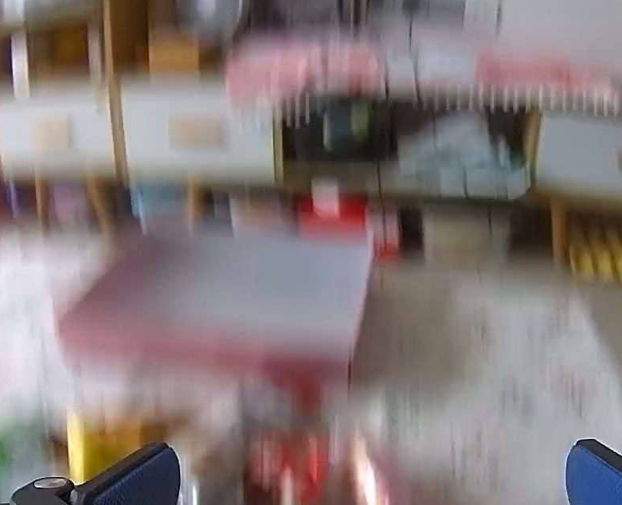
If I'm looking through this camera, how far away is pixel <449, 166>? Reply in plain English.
Somewhere near 1126mm.
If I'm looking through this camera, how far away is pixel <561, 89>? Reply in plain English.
Somewhere near 1040mm.
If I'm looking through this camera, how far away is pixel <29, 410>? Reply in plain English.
Somewhere near 389mm.
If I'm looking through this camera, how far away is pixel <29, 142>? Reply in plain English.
Somewhere near 1292mm.
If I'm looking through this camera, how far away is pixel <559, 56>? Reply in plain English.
Somewhere near 1141mm.
